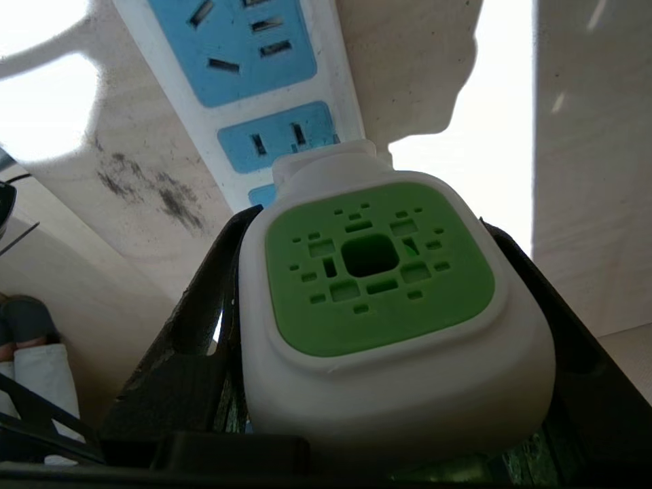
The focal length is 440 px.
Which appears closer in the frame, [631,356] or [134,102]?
[134,102]

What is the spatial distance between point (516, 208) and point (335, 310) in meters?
0.172

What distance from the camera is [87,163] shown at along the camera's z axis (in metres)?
0.174

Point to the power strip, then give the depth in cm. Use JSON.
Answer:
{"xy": [265, 68], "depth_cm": 12.1}

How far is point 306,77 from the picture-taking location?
0.125 meters

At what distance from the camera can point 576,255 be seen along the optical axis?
249 mm

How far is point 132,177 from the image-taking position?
0.589ft

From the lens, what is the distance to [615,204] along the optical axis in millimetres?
221

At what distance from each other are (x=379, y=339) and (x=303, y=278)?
18mm

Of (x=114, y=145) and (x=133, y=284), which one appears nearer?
(x=114, y=145)

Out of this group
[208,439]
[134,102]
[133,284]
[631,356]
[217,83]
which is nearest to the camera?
[208,439]

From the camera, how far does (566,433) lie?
6.8 centimetres

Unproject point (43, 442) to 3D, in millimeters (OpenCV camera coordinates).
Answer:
(-212, 149, 332)

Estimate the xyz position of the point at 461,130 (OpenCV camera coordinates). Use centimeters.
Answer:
(5.5, -4.6, 17.8)

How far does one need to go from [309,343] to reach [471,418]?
0.088 ft

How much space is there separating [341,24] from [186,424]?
127 mm

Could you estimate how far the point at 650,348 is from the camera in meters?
0.342

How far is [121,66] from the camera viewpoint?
147 millimetres
